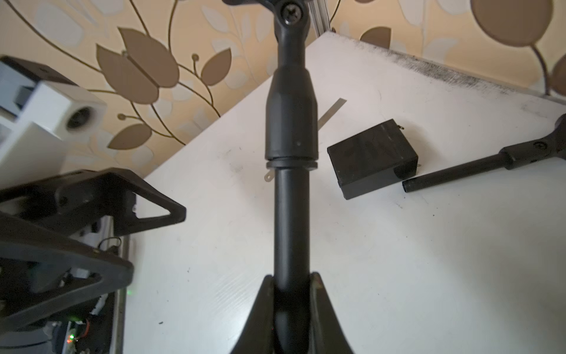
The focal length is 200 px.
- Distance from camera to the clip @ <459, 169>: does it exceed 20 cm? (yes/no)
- Yes
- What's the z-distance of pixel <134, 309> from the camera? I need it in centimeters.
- 34.3 cm
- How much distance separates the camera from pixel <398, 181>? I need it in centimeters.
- 27.4 cm
